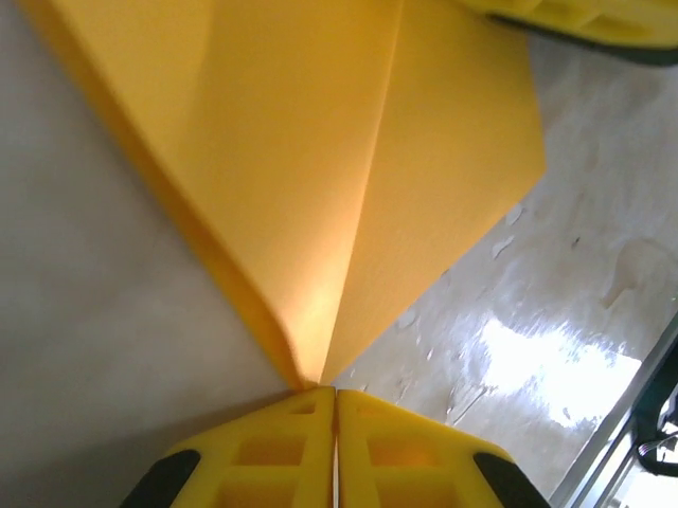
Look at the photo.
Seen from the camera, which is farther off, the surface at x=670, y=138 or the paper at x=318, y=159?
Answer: surface at x=670, y=138
